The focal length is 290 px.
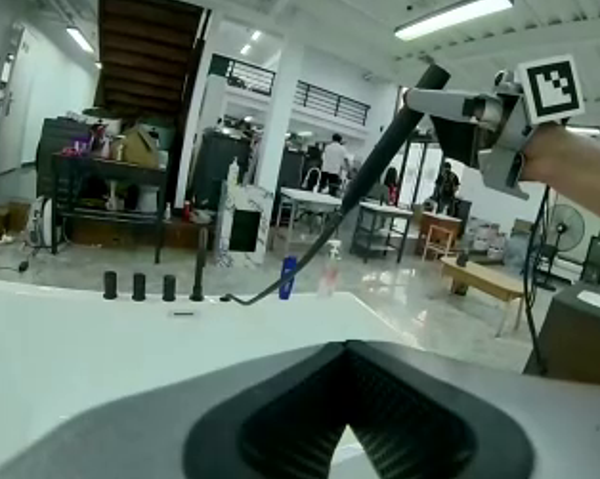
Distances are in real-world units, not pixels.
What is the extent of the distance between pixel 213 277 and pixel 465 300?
2.772 m

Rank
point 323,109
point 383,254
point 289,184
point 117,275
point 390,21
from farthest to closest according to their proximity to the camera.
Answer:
1. point 323,109
2. point 383,254
3. point 289,184
4. point 390,21
5. point 117,275

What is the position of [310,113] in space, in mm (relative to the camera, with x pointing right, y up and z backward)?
(185, 2640, -5686)

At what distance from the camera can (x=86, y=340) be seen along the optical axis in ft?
2.491

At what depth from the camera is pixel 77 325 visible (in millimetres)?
776

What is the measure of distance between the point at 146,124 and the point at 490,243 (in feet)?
21.391

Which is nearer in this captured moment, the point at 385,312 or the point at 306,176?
the point at 385,312

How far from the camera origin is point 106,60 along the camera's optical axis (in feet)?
10.580

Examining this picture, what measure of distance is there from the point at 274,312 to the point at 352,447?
61.7cm

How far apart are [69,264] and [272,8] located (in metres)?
3.161

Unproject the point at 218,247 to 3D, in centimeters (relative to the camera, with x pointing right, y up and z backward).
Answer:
(-81.4, -8.4, -289.2)

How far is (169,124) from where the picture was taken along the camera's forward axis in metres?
3.642

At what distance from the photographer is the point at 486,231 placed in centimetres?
531.8

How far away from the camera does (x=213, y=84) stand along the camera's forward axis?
3.925 meters

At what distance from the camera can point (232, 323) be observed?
0.995 m

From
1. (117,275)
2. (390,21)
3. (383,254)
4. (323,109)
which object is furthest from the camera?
(323,109)

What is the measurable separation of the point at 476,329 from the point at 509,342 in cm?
32.4

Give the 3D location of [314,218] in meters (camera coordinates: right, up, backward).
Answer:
(0.222, 0.328, -4.520)

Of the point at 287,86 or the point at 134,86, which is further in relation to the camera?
the point at 134,86

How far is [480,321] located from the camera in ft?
8.360

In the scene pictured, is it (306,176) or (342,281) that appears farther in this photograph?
(306,176)

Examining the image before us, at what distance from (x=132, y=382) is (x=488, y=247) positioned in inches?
249.59

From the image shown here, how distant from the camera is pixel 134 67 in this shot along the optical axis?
353.7 cm
